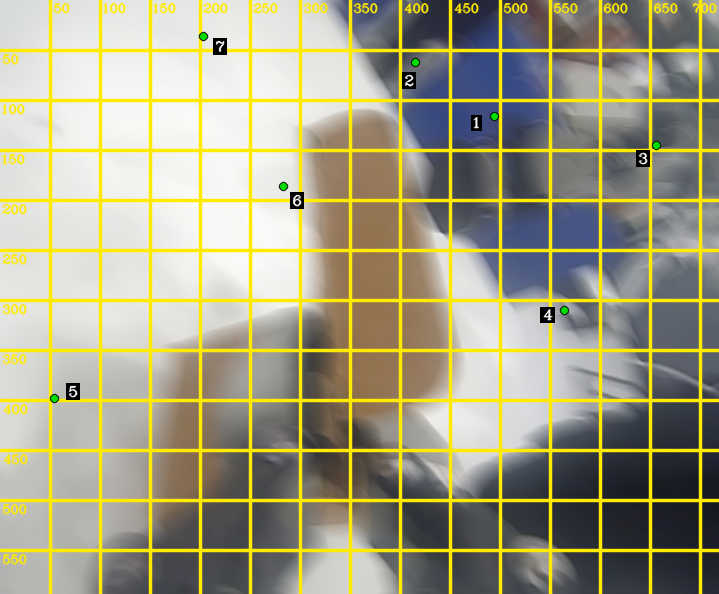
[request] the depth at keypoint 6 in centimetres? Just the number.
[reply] 37.9
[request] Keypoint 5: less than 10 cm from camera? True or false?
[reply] False
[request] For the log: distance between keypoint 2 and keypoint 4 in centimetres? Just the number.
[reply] 215.5
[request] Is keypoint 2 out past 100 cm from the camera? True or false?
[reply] True
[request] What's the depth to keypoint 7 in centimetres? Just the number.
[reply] 37.8
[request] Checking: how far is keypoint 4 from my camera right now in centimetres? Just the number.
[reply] 341.1
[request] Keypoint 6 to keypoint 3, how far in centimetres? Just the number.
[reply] 26.9
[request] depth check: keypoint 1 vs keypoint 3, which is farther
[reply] keypoint 1
